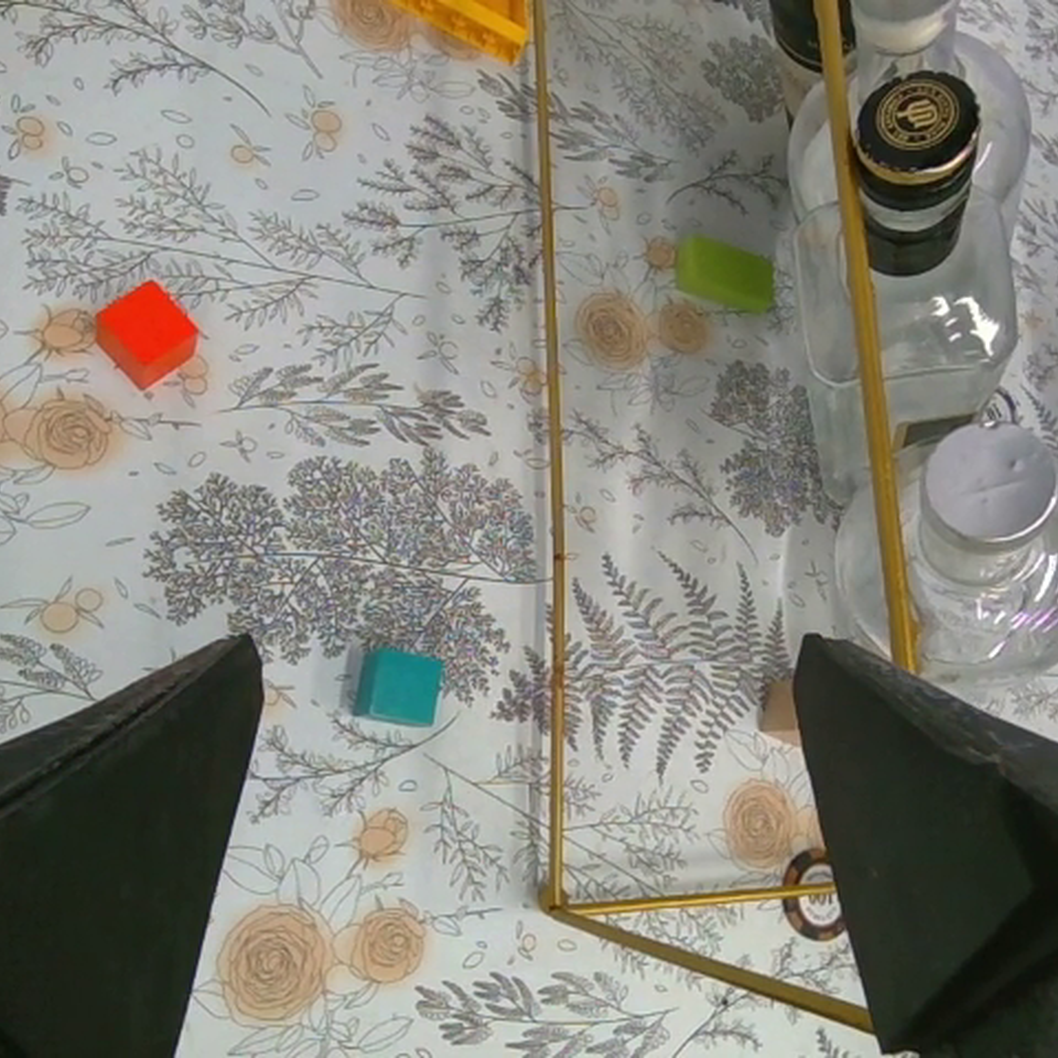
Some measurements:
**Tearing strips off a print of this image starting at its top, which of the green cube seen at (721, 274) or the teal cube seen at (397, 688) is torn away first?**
The green cube

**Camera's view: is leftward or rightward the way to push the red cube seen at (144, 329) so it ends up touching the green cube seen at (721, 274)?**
Rightward

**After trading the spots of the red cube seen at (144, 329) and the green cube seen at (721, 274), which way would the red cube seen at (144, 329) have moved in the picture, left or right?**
Right

